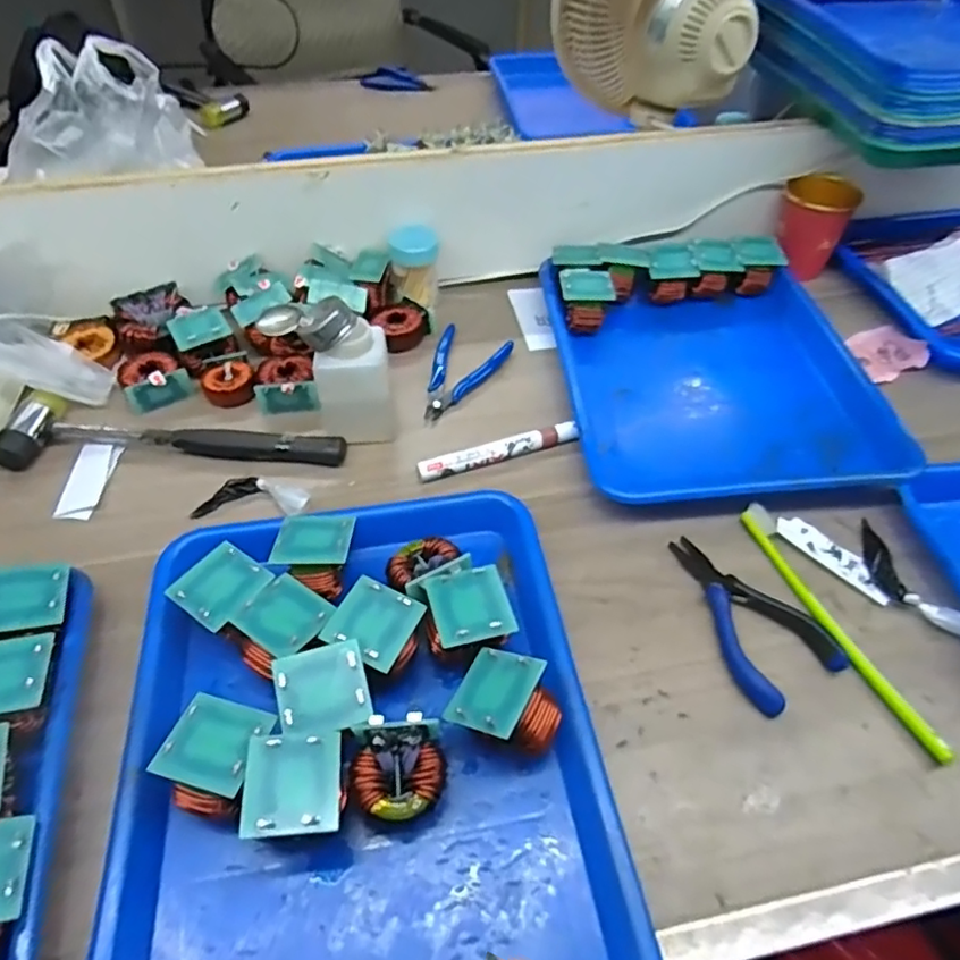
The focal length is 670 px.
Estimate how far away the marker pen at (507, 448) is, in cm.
52.5
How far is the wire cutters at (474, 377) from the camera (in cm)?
59.2
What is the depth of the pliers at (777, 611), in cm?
43.3
